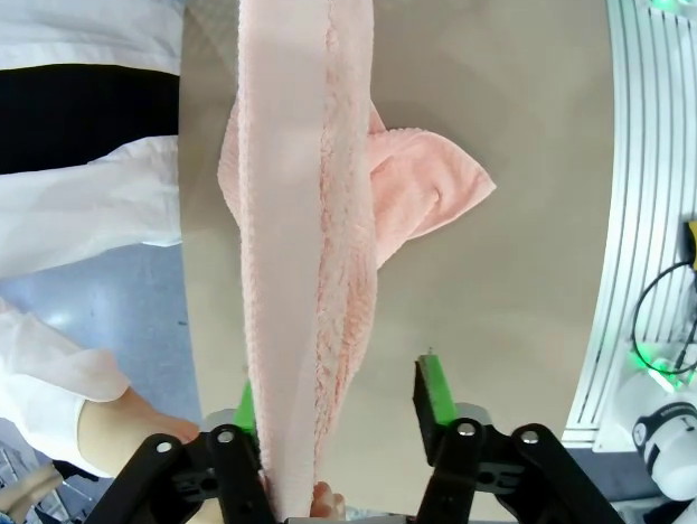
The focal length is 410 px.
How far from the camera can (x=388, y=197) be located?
1.531 ft

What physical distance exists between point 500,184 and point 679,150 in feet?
1.263

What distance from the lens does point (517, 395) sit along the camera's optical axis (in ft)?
1.696

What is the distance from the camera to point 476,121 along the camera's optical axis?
453mm

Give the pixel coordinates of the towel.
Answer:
(305, 216)

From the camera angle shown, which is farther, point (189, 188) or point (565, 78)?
point (189, 188)

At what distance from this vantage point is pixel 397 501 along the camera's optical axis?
0.605 meters

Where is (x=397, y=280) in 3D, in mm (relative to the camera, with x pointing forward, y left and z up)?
(519, -63, -24)

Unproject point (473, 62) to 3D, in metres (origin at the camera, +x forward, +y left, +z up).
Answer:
(0.436, -0.152, 0.243)

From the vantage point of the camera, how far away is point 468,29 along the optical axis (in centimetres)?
42.7

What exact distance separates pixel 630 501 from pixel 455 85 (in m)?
2.377

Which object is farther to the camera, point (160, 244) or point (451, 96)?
point (160, 244)

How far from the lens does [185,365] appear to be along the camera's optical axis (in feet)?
5.769

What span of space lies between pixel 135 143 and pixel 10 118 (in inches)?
7.33

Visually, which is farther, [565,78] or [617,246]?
[617,246]

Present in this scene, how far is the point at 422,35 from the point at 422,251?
273 millimetres

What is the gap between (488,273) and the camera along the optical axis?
49.1cm

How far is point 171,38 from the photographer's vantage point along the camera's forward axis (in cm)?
49.9
